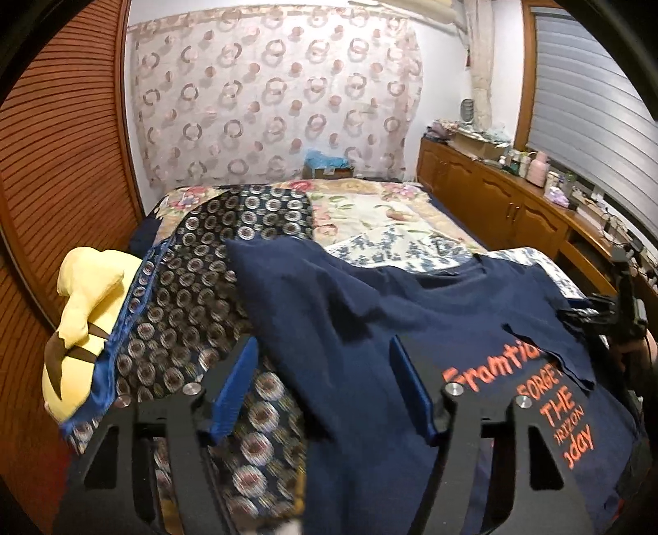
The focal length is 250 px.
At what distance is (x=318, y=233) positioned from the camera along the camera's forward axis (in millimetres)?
898

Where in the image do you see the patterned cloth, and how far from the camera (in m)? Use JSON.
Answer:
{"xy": [198, 296], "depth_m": 0.187}

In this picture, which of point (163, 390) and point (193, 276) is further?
point (193, 276)

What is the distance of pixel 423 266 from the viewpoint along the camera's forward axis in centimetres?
33.4

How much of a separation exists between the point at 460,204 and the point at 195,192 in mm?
1702

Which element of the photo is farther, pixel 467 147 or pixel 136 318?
pixel 467 147

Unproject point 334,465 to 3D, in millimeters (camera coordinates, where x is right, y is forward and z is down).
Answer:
(7, 135, 123)

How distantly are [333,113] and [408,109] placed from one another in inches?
24.37

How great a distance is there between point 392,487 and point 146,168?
2193 mm

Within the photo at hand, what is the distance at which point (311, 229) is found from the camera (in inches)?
9.80

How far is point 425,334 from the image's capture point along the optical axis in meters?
0.242

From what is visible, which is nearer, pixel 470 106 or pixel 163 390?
pixel 163 390

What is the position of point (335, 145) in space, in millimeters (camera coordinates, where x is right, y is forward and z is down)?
(99, 1763, -1014)

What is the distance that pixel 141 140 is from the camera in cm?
133.3

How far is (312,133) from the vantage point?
168.2cm

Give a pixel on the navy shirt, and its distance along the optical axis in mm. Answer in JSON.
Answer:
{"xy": [370, 338], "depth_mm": 235}

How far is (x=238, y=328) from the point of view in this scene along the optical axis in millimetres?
159

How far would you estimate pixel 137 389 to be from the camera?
5.06 inches

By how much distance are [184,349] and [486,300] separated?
13.17 inches

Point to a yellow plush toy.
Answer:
[82,313]
